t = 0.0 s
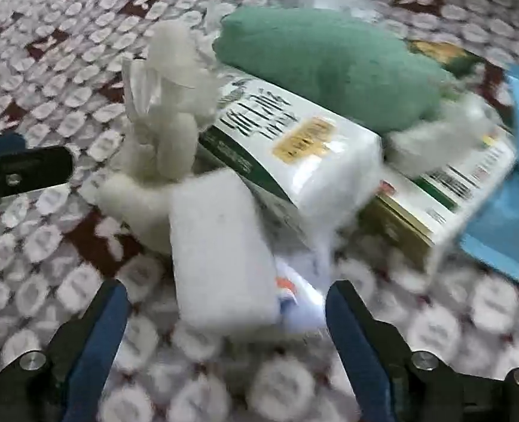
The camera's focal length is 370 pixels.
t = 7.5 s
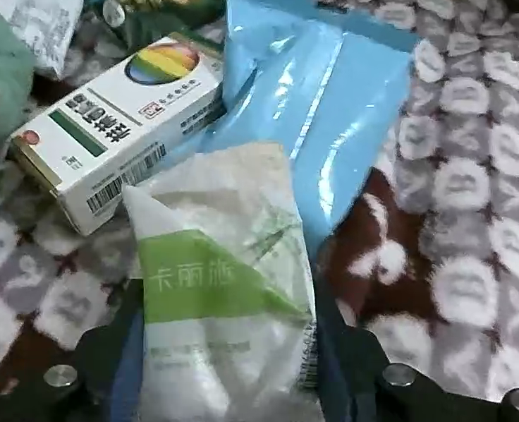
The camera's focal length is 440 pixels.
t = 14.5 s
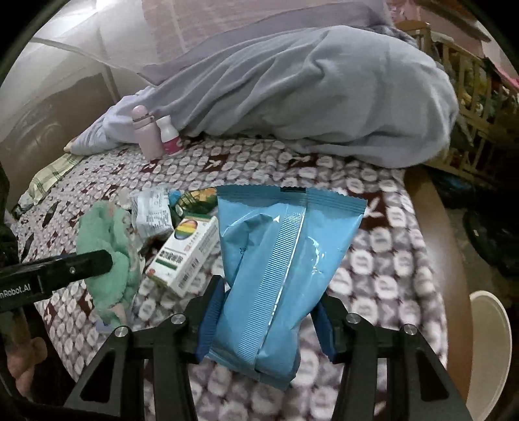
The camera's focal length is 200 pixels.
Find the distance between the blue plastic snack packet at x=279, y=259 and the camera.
I'd estimate 9.5 centimetres.
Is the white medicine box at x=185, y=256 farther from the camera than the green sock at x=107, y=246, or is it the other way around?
My answer is the white medicine box.
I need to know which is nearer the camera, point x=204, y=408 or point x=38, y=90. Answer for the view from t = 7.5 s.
Point x=204, y=408, by the look of it.
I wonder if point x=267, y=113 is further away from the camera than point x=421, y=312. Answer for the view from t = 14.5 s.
yep
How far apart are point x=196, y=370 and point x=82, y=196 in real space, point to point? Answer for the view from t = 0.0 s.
I'd say 14.1 centimetres.
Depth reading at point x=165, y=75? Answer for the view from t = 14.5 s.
Depth: 41.5 centimetres.
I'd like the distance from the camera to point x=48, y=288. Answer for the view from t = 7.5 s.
14.4 centimetres.
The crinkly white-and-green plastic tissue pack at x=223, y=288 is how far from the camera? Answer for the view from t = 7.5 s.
I'd estimate 10.2 centimetres.
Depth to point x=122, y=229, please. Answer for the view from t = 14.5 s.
15.0 centimetres from the camera.
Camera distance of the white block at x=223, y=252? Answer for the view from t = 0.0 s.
12.4 centimetres, roughly.
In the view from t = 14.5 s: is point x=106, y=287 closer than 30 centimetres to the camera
yep
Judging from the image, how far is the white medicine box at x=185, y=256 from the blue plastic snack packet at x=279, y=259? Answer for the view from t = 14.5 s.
That's roughly 14.2 centimetres.
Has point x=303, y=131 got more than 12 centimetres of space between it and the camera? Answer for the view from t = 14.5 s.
yep
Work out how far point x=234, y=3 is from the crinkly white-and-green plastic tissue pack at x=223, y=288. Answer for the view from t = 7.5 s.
Roughly 13.1 centimetres.
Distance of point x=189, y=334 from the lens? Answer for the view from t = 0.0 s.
The camera is 16.7 centimetres from point x=189, y=334.
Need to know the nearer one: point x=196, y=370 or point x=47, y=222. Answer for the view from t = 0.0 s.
Going with point x=196, y=370.
